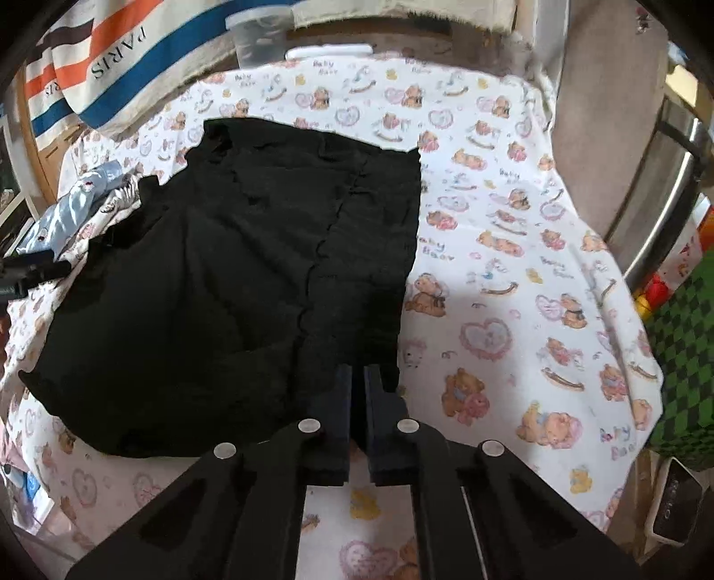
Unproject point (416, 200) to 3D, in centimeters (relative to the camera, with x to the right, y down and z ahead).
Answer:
(5.8, -9.9, 25.3)

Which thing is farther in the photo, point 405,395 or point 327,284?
point 327,284

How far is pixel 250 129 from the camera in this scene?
1.015ft

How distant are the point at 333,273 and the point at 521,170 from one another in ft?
1.033

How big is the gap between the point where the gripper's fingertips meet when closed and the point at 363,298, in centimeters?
6.0

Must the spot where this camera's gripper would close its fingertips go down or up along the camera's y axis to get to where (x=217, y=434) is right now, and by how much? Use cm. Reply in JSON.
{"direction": "down", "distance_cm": 3.5}

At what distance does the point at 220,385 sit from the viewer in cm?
13.6

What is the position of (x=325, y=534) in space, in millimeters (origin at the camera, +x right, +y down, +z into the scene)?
(-16, 116, 99)

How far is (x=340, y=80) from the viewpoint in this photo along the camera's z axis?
0.296 m

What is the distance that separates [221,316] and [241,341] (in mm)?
26

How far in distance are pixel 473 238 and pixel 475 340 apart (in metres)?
0.111

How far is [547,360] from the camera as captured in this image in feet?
0.492

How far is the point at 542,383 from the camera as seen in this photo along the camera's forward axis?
14.0 cm

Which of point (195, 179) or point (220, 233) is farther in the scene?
point (195, 179)

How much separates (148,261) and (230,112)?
30.2 cm

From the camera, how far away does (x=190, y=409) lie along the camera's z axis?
12.4cm

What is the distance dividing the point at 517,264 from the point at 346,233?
0.152 m

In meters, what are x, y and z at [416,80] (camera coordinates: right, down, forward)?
(0.082, -0.308, 0.284)

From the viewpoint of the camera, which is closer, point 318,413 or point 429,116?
point 318,413

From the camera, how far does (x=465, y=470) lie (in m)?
0.062

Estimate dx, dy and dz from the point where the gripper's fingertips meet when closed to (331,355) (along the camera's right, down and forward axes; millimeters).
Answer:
(-16, -6, 22)

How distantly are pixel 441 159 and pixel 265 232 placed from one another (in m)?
0.256

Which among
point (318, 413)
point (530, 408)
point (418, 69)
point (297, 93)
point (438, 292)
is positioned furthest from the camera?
point (297, 93)

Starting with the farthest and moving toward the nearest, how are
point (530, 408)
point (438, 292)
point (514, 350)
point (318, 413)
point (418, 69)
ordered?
point (418, 69) → point (438, 292) → point (514, 350) → point (530, 408) → point (318, 413)

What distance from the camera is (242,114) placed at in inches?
13.02

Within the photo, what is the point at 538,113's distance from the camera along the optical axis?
0.839ft

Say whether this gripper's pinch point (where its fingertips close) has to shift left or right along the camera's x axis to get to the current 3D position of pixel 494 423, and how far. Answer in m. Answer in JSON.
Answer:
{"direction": "right", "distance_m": 0.075}
